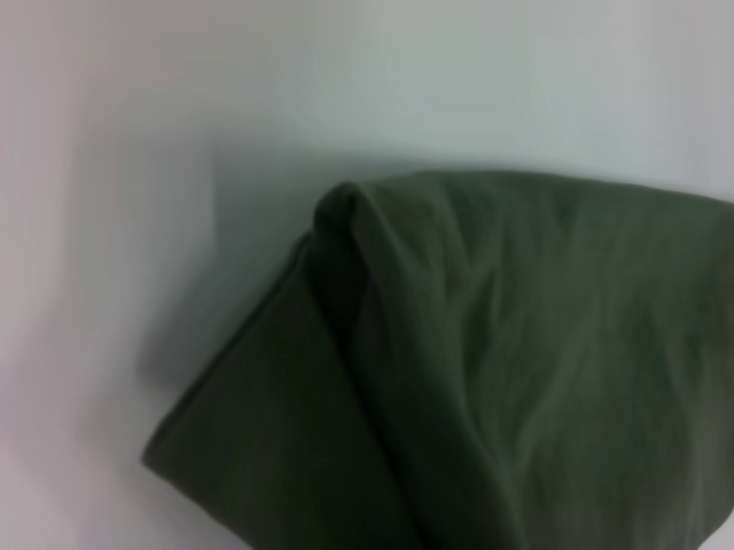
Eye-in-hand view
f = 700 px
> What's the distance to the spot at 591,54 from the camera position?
Relative to the camera, the spot at 591,54 sits at a depth of 33.9cm.
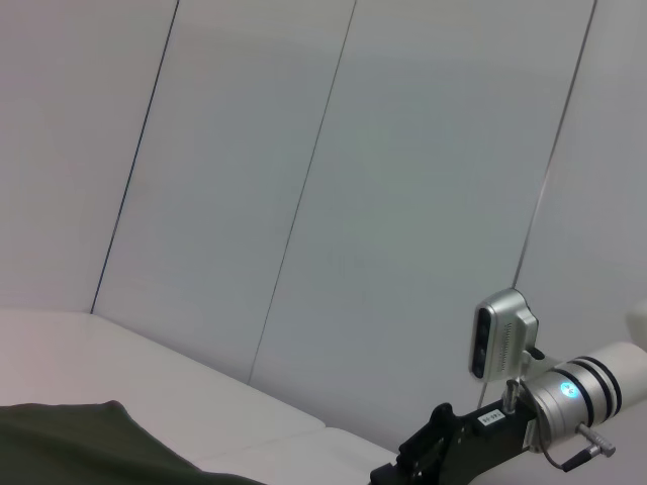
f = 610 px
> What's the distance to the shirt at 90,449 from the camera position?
Relative to the camera, the shirt at 90,449 sits at a depth of 60.6cm.
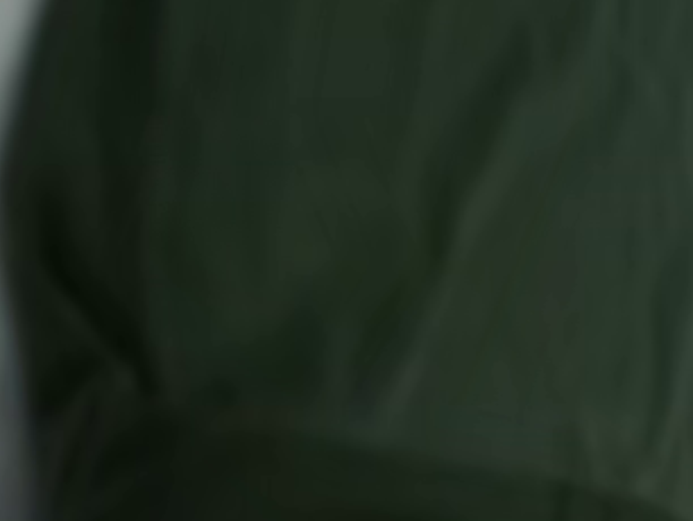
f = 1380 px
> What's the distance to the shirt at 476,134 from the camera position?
Relative to the camera, the shirt at 476,134 sits at a depth of 36.6cm.
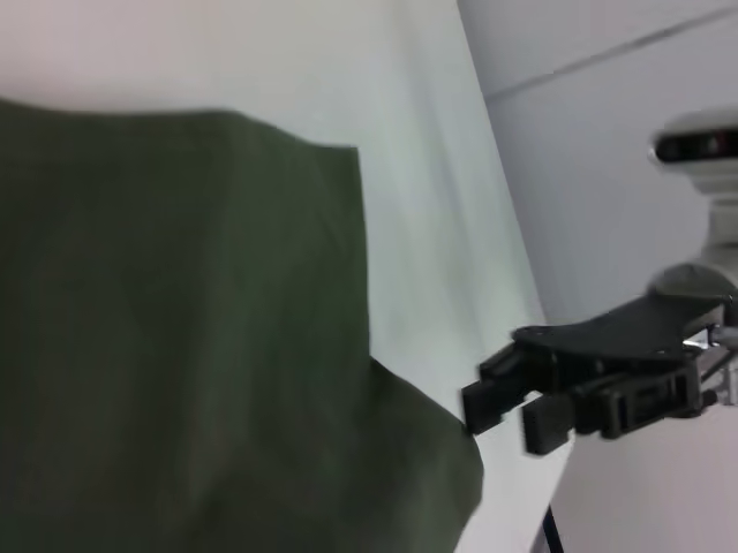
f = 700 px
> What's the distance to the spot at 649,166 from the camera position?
Relative to the camera, the spot at 649,166 sits at a depth of 71.7cm.
